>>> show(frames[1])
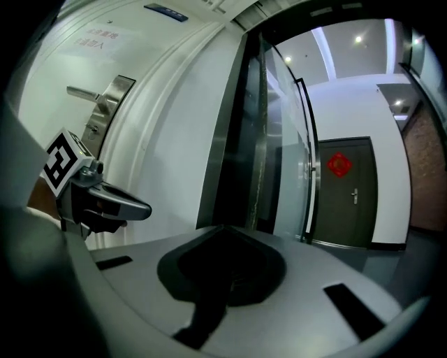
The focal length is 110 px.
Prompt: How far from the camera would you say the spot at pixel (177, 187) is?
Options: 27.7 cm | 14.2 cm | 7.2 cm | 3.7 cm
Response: 27.7 cm

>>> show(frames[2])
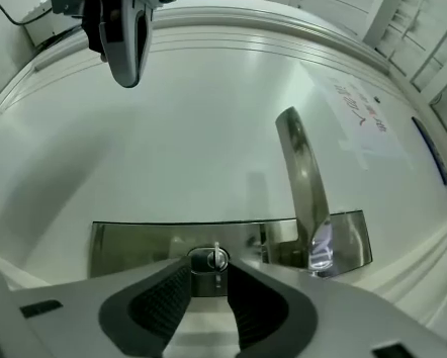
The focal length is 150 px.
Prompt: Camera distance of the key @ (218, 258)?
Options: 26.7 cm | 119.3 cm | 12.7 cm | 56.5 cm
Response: 12.7 cm

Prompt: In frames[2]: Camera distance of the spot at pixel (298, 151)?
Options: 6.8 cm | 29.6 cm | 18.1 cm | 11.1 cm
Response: 11.1 cm

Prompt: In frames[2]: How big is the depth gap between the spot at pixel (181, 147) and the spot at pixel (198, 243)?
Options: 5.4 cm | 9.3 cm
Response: 5.4 cm

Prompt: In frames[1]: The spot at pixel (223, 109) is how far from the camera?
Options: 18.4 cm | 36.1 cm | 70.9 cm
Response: 36.1 cm

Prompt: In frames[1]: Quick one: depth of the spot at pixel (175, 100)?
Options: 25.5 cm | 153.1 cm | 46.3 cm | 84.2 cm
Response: 25.5 cm

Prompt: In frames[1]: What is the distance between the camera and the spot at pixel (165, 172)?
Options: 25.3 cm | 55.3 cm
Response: 25.3 cm

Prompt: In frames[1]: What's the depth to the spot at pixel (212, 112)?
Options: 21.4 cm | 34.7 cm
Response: 34.7 cm

